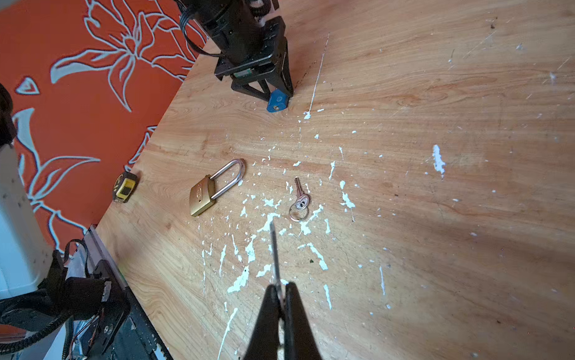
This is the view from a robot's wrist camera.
What's the depth to the loose key at (300,194)?
(a) 57 centimeters (b) 125 centimeters (c) 26 centimeters (d) 12 centimeters
Answer:
(c)
Compare the point at (83,49) with the brass padlock at (202,195): which one is closer to the camera?
(a) the brass padlock at (202,195) (b) the point at (83,49)
Answer:
(a)
What's the camera's distance to the point at (47,215)?
(a) 85 centimeters (b) 33 centimeters (c) 135 centimeters (d) 53 centimeters
Answer:
(d)
closest to cam between the point at (518,322) and the point at (38,14)?
(a) the point at (38,14) (b) the point at (518,322)
Answer:
(b)
How far is the point at (193,78) from me, looking through this camera?
(a) 65 centimeters (b) 135 centimeters
Answer:
(a)
If I drew a straight line from the brass padlock at (202,195) to the loose key at (300,194), how long would it be?
(a) 4 centimeters (b) 11 centimeters (c) 18 centimeters (d) 7 centimeters
Answer:
(c)
